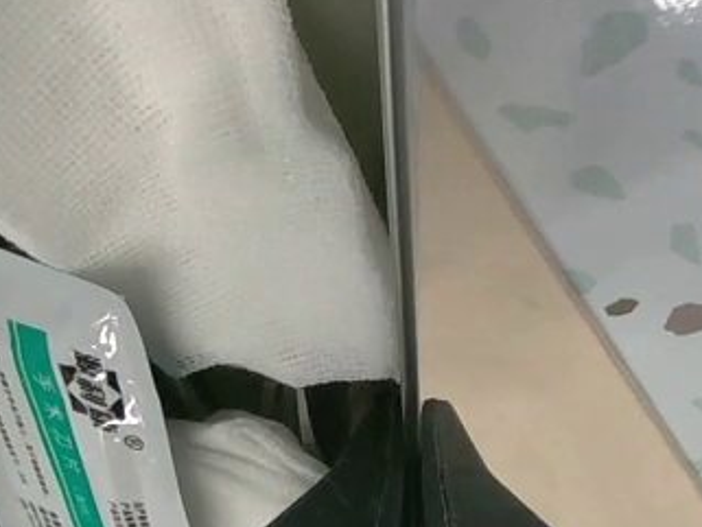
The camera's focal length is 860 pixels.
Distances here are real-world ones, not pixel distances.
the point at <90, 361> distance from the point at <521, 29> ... 138 mm
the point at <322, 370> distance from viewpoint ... 122 mm
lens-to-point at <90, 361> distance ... 131 mm
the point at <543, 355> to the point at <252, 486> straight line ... 160 mm
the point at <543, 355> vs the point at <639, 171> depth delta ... 53 mm
